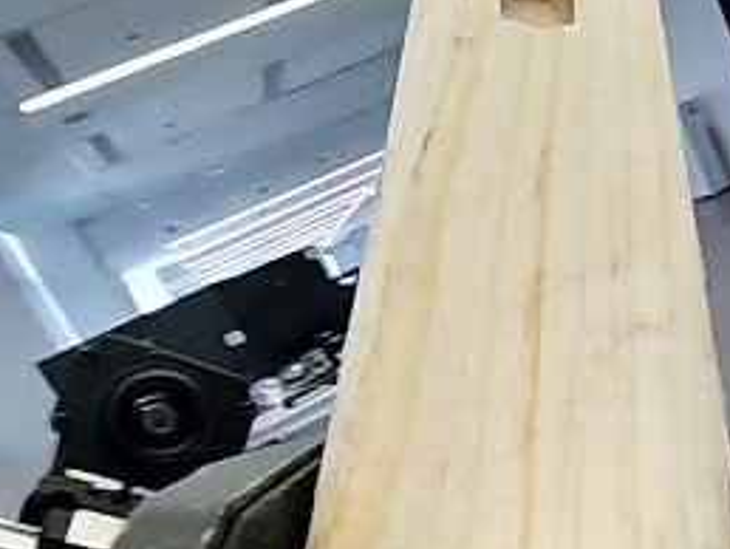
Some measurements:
**Question:** How far does the camera sit from the spot at (674,386)? Answer in cm. Just the number.
**Answer:** 8.2

**Question:** What distance separates the spot at (609,406) from the camera? Answer in cm. Just the number.
**Answer:** 8.1

**Question:** From where this photo was taken, how far away is the spot at (683,479)? Answer in cm. Just the number.
**Answer:** 7.5

